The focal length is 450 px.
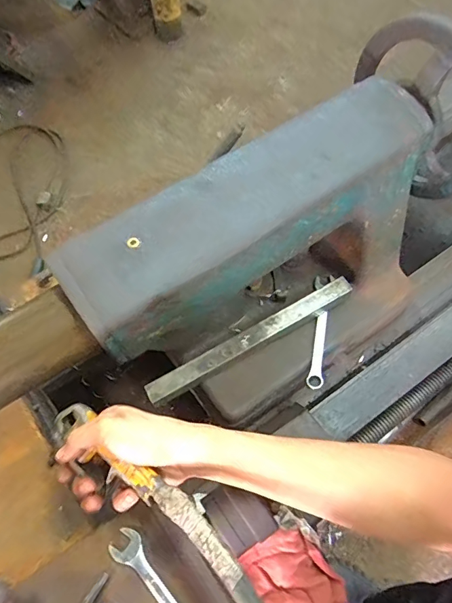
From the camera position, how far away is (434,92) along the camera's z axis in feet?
1.69

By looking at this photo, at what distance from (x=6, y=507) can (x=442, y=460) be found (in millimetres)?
466

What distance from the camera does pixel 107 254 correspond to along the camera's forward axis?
0.42 metres

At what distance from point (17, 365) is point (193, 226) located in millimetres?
210

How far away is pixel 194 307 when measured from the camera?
18.71 inches

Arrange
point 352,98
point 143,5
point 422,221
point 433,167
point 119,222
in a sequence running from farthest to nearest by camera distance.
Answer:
point 143,5 > point 422,221 > point 433,167 > point 352,98 > point 119,222

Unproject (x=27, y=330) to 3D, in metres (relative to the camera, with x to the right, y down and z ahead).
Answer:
(-0.182, 0.028, 0.421)

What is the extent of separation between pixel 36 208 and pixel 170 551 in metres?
1.74

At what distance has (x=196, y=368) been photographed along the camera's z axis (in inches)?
21.98

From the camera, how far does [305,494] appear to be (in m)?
0.36

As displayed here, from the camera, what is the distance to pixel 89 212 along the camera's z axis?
1889 mm

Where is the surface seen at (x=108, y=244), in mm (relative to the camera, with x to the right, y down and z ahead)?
(-108, -51, 427)

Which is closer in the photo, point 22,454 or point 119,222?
point 119,222

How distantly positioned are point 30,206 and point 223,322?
1559mm

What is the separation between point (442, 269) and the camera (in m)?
0.74

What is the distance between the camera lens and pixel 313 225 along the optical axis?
497 millimetres

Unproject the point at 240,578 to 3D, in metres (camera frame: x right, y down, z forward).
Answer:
(0.011, 0.204, 0.312)

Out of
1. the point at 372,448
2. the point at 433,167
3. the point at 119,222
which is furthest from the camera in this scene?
the point at 433,167

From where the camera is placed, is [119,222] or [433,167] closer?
[119,222]

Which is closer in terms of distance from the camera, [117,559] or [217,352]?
[117,559]

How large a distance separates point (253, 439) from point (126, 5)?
2.44 metres

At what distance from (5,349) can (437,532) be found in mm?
406

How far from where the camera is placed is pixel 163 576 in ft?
1.25
